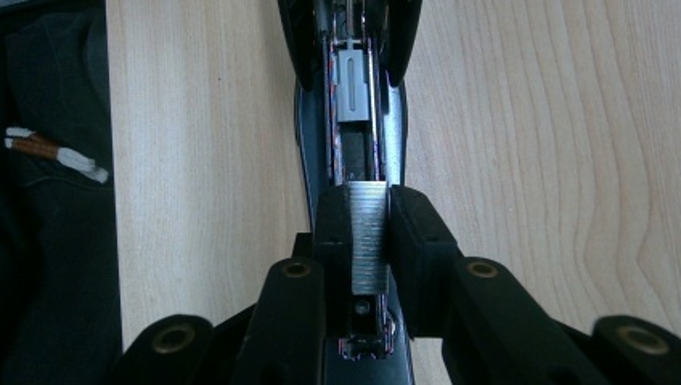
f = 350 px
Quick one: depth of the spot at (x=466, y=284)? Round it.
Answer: roughly 7 cm
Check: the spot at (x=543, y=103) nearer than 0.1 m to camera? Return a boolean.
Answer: false
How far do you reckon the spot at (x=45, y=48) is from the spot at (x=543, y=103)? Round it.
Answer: roughly 34 cm
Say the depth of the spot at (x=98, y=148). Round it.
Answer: roughly 26 cm
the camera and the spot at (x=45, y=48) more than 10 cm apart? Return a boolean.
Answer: true
